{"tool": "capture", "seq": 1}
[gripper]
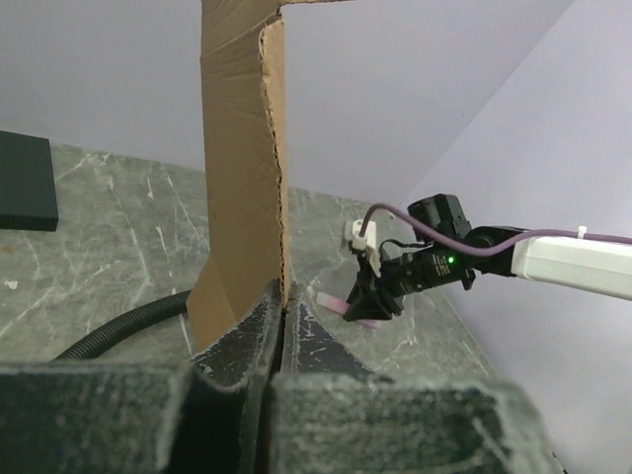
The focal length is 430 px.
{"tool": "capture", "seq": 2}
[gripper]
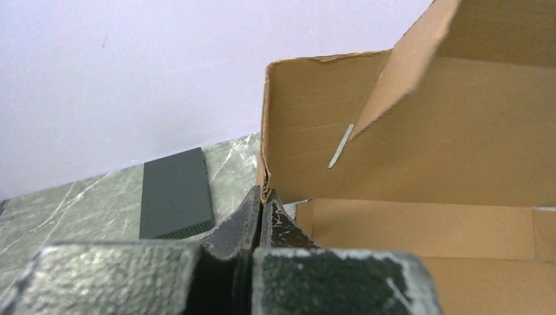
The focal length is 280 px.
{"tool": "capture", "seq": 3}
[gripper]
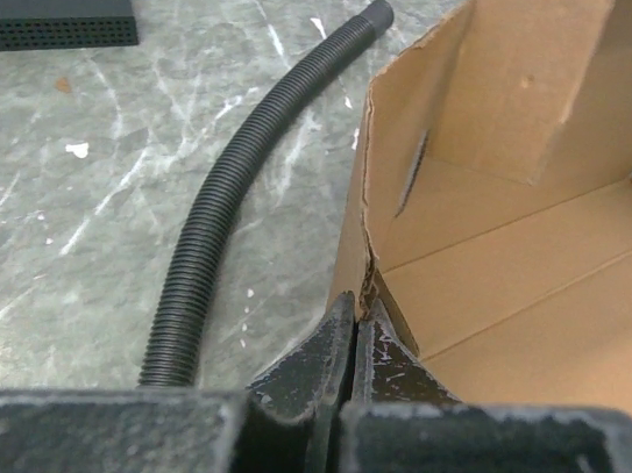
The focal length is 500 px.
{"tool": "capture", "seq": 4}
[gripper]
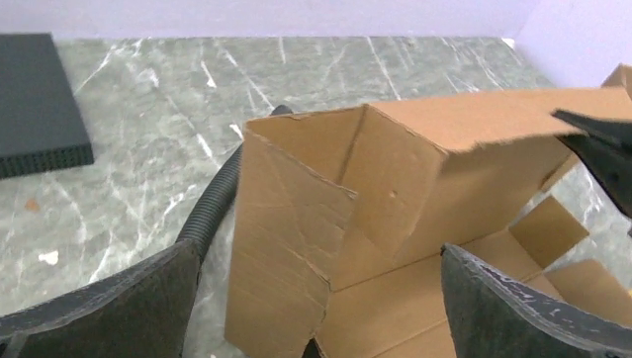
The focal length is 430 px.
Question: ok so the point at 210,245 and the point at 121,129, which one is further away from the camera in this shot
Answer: The point at 121,129

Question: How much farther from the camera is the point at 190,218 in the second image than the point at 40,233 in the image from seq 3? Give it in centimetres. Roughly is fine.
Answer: 9 centimeters

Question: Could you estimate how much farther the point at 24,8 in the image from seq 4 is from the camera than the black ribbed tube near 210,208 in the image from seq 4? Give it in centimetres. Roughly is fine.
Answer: 9 centimeters

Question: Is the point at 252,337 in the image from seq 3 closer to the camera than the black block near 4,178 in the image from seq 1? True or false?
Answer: True

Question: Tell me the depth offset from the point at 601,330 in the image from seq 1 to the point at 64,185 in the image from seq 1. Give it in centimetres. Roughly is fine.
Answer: -17 centimeters

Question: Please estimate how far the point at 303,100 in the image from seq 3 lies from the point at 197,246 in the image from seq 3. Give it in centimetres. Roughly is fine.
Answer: 13 centimeters

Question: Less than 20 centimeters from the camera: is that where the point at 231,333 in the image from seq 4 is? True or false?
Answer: False

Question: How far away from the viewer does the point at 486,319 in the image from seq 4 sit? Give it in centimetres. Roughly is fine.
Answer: 10 centimeters

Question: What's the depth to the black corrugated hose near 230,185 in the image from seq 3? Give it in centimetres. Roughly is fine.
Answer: 30 centimeters

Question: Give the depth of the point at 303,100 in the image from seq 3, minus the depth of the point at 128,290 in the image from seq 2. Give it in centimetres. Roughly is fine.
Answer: 32 centimeters

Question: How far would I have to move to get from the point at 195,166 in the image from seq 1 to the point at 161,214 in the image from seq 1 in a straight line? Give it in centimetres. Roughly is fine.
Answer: 16 centimeters

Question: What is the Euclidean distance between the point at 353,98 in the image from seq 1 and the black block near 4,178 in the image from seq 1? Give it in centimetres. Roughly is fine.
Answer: 57 centimeters

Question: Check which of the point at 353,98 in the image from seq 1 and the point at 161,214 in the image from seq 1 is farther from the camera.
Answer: The point at 353,98 in the image from seq 1

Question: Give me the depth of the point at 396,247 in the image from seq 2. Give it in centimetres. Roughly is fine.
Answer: 31 centimeters

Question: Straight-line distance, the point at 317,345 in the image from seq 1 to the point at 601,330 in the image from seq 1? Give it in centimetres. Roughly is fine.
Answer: 83 centimeters

